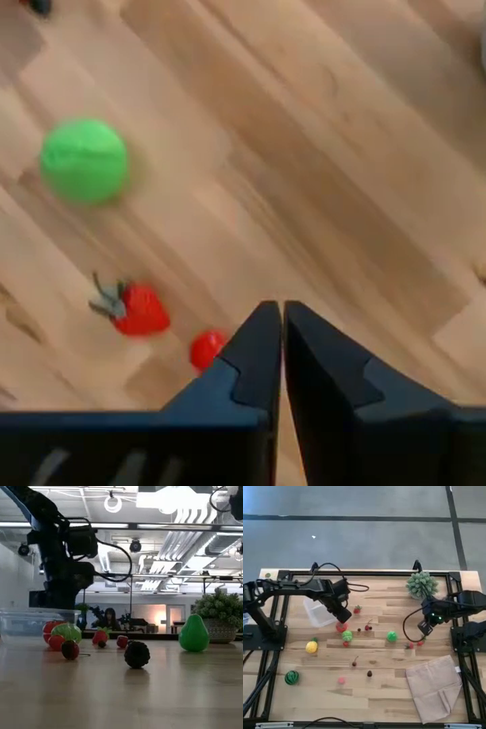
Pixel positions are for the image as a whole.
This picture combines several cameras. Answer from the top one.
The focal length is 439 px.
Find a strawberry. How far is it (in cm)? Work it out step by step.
Location: (134, 309)
Opposite edges: (92, 301), (169, 315)
Size in the image = sqrt((169 - 92)**2 + (315 - 301)**2) = 78 px
Actual size ~ 4.8 cm
Depth = focal length * actual size / size in the image = 439 * 4.8 / 78 = 27.0 cm
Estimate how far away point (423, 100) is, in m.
0.271
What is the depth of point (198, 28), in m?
0.279
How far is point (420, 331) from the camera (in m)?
0.271
